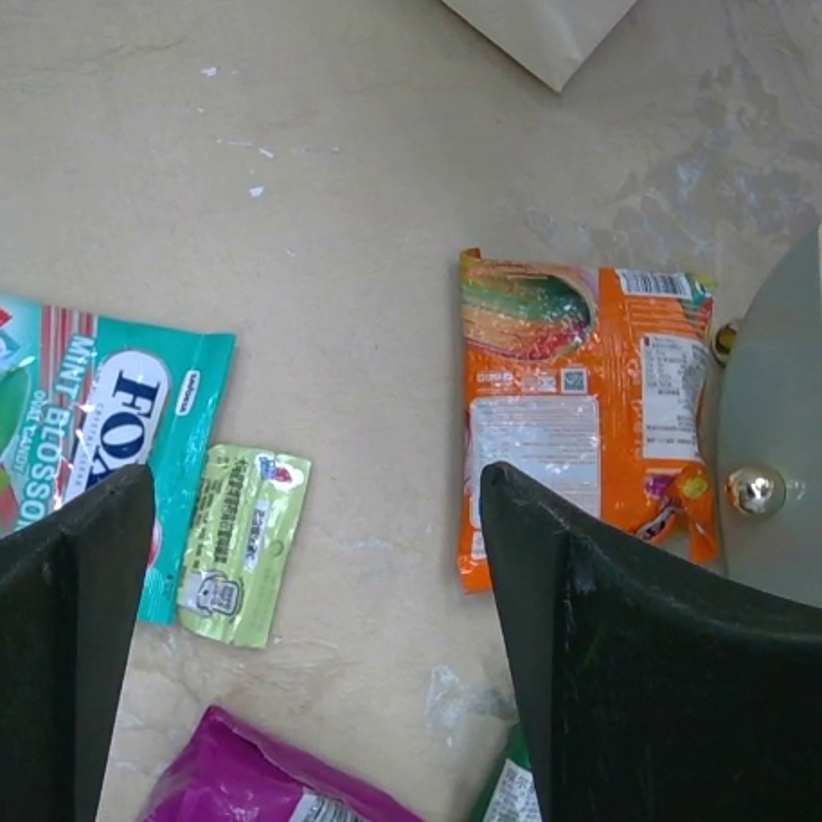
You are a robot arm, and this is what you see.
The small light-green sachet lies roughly 0.188 m from the fingertips.
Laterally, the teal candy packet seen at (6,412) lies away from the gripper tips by 0.136 m left.
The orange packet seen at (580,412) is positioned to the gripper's right.
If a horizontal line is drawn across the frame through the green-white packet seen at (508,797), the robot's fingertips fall above it.
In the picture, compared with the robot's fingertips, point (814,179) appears higher.
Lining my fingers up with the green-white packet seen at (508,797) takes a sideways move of 0.082 m right.
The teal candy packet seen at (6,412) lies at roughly 0.307 m from the camera.
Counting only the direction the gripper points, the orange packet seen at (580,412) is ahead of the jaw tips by 0.120 m.
